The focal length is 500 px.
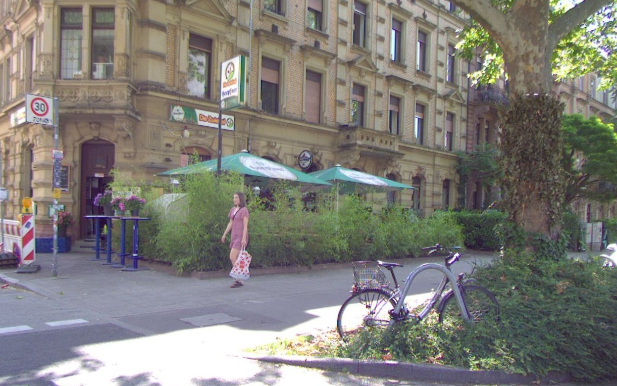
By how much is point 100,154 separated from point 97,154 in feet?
0.36

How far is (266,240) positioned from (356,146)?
10.8 metres

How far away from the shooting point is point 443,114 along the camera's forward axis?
96.2 ft

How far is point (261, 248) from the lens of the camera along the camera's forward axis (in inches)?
448

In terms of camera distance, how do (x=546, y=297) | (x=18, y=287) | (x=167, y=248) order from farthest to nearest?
(x=167, y=248) → (x=18, y=287) → (x=546, y=297)

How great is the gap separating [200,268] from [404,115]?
727 inches

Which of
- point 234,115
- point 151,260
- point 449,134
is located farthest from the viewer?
point 449,134

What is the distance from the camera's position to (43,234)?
15.3 metres

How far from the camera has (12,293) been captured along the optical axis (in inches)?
319

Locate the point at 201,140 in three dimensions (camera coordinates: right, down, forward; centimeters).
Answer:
(-373, -177, 1732)

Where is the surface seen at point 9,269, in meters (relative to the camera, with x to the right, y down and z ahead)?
(-6.90, 1.70, 10.87)

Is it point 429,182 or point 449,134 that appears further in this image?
point 449,134

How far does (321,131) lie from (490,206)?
14034mm

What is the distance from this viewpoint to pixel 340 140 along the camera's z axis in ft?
74.2

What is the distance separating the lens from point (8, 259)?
443 inches

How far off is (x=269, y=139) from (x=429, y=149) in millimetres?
11588

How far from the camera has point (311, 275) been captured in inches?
452

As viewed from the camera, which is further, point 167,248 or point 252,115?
point 252,115

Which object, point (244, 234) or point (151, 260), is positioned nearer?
point (244, 234)

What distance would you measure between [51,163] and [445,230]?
13490 millimetres

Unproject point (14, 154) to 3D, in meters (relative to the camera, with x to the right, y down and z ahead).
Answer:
(-11.16, -1.43, 18.05)

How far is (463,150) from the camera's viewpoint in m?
30.0

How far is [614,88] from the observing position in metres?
49.3
